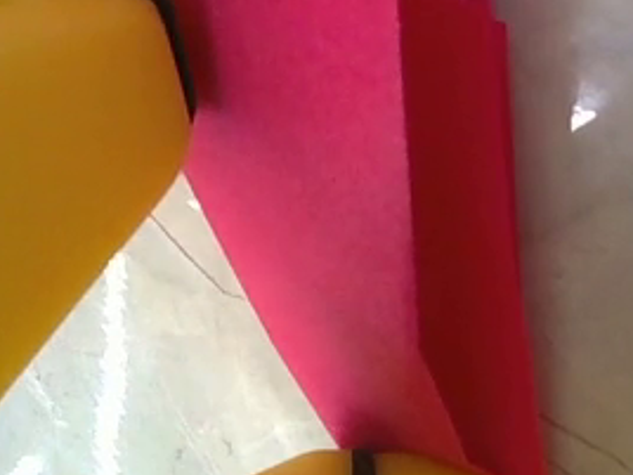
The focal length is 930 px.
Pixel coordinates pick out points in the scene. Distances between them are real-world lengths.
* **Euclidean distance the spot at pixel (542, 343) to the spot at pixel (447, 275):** 10mm
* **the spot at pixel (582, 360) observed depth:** 73mm
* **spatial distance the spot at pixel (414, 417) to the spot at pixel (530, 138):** 29mm
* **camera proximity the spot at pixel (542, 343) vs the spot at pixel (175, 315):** The spot at pixel (542, 343)
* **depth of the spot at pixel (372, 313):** 79mm
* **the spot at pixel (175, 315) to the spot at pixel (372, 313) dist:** 35mm
